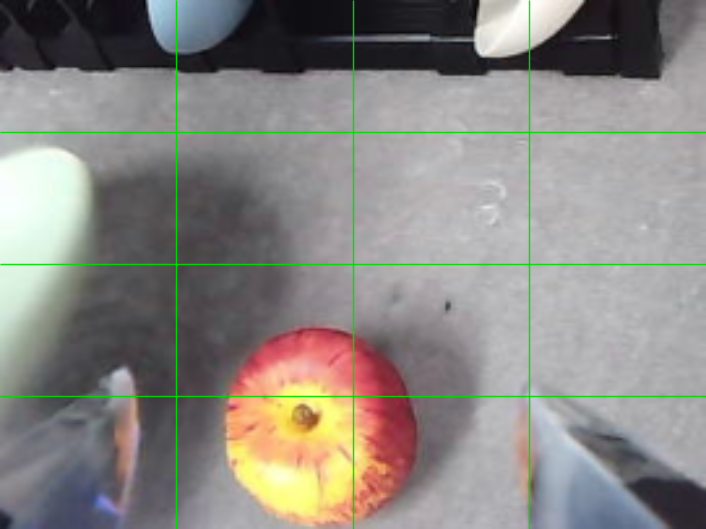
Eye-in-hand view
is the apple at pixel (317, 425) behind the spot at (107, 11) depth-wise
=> No
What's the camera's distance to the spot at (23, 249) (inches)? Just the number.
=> 14.9
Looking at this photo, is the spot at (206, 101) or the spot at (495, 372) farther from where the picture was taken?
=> spot at (206, 101)
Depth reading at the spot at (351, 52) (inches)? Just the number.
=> 17.8
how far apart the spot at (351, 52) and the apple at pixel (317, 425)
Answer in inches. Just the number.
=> 8.0
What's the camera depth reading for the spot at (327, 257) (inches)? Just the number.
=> 16.8
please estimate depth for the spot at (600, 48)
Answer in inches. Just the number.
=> 15.7
